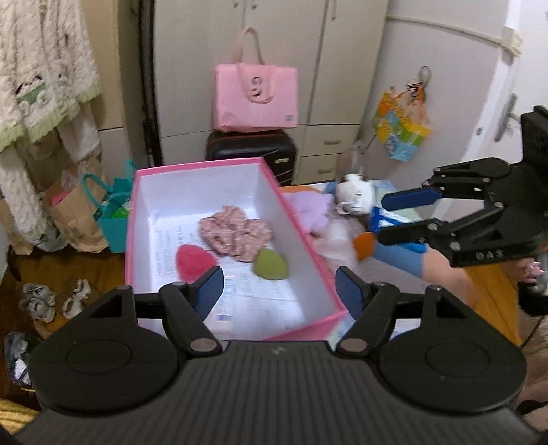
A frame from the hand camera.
Prompt: distance from camera to the spot at column 107, row 165?
(A) 104.9 cm
(B) 224.7 cm
Response: A

Prompt: distance from camera to the spot at column 141, row 225?
(A) 124.4 cm
(B) 64.6 cm
(C) 33.6 cm
(D) 17.4 cm
Response: C

Prompt: distance from camera to the spot at column 142, row 160?
(A) 262.1 cm
(B) 119.9 cm
(C) 177.3 cm
Response: B

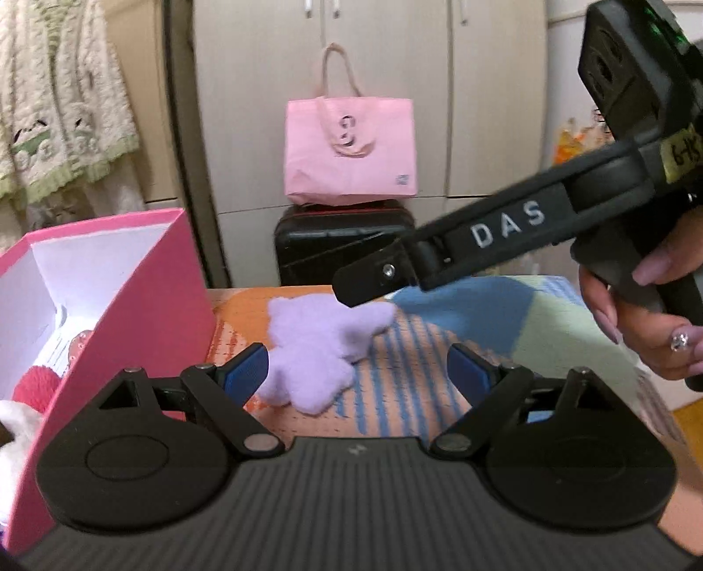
Prompt: distance from camera to the spot at column 404, row 411?
(A) 11.7 cm
(B) 7.0 cm
(C) 19.7 cm
(D) 4.2 cm
Response: C

Prompt: distance from camera to the spot at column 142, row 441?
(A) 2.5 cm
(B) 20.2 cm
(C) 5.0 cm
(D) 10.0 cm
Response: C

Prompt: distance from camera to the spot at column 339, row 264?
(A) 48.9 cm
(B) 123.3 cm
(C) 30.8 cm
(D) 77.7 cm
Response: D

